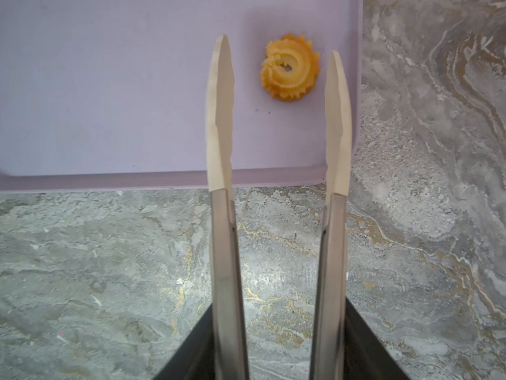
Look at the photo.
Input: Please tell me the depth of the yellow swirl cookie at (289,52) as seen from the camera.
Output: 144 millimeters
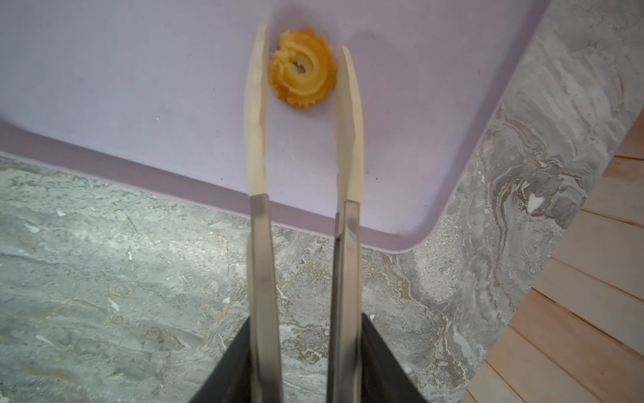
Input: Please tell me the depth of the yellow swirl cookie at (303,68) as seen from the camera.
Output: 134 millimeters
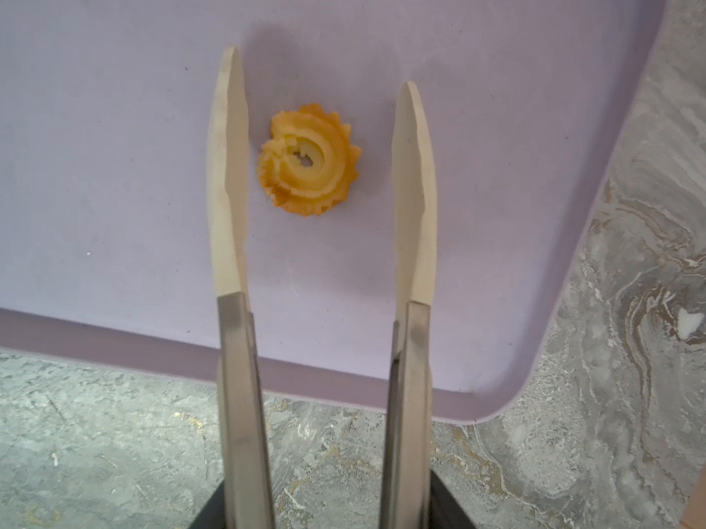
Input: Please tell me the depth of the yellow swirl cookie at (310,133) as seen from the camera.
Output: 132 millimeters
